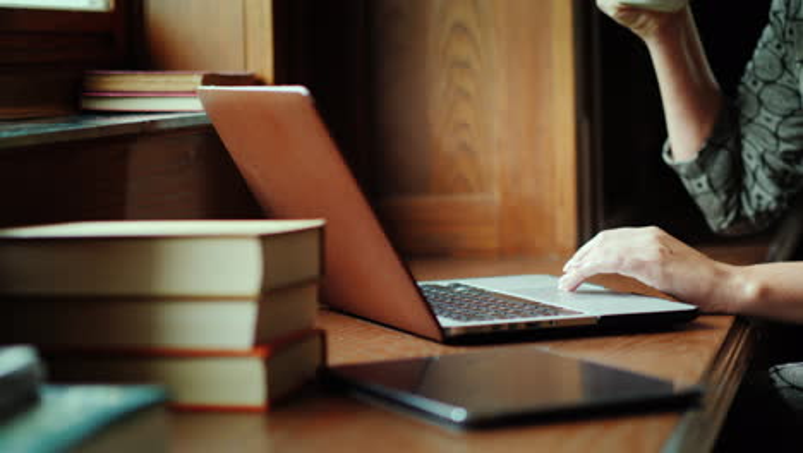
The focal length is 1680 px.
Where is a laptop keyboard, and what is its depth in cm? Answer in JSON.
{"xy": [483, 304], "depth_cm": 140.1}
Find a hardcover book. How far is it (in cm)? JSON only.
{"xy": [158, 320], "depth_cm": 109.1}
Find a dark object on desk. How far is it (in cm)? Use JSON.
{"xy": [510, 388], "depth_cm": 110.1}
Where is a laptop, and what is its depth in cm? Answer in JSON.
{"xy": [369, 254], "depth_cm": 128.0}
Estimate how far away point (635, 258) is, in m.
1.465
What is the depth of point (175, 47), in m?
1.879
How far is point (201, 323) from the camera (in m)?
1.089
